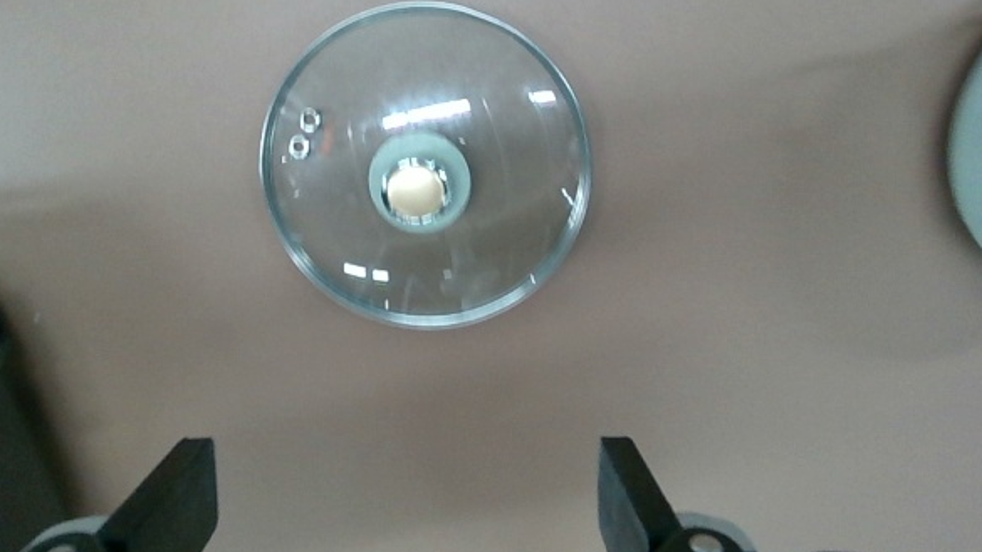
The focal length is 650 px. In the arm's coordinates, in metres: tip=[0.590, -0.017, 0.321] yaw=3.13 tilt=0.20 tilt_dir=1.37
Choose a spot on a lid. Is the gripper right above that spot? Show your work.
Lid: pixel (428, 148)
Spot straight below the gripper: (450, 182)
Offset right in the image: about -0.014 m
Offset up in the image: about 0.021 m
Image right, in the arm's axes = (cos(yaw), sin(yaw)) = (cos(3.13), sin(3.13)) = (-1.000, 0.012)
Image up, in the arm's axes = (-sin(yaw), cos(yaw)) = (-0.012, -1.000)
Move = offset right * image right + offset up * image up = -0.014 * (-1.000, 0.012) + 0.021 * (-0.012, -1.000) = (0.014, -0.021) m
New position = tip + move = (0.590, -0.017) + (0.014, -0.021) = (0.604, -0.038) m
Length of the move = sqrt(0.014^2 + (-0.021)^2) = 0.025 m
Lined up (within 0.02 m)? 0.025 >= 0.02, so no
